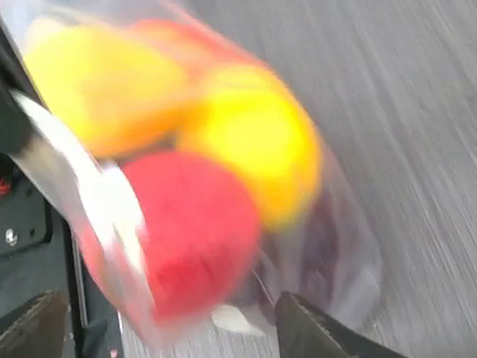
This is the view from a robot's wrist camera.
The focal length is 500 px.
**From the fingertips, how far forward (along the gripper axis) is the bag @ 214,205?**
43 millimetres

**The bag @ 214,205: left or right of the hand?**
right

